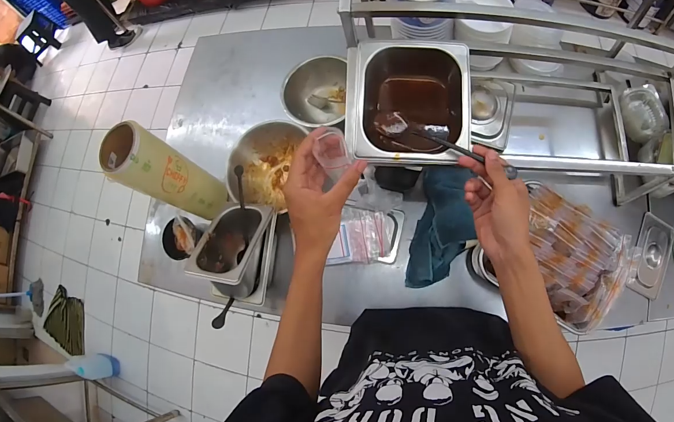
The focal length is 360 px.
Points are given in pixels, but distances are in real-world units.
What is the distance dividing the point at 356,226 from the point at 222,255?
0.260 meters

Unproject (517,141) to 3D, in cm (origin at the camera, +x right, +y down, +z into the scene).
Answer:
(39.1, -14.4, 68.4)

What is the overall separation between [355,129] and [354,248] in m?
0.268

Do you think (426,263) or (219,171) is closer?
(426,263)

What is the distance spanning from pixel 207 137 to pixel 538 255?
767mm

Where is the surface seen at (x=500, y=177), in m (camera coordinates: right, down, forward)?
(0.197, -0.038, 0.394)

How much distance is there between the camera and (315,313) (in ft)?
1.409

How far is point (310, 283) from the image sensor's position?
42.2 centimetres

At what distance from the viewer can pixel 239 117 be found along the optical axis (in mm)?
815

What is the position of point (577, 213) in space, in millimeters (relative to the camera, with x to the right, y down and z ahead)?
(453, 15, 557)

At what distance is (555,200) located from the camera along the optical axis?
0.574 metres

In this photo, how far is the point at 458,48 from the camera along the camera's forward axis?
45.5 cm

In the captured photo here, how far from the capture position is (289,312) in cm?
42.6

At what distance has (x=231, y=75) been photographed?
838 mm

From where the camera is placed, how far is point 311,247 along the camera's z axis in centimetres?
41.4

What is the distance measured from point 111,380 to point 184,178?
1825mm

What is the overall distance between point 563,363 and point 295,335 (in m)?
0.342

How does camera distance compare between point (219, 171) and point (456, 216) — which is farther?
point (219, 171)

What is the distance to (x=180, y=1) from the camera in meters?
1.946

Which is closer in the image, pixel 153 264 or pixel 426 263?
pixel 426 263

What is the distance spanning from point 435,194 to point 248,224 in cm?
36.4
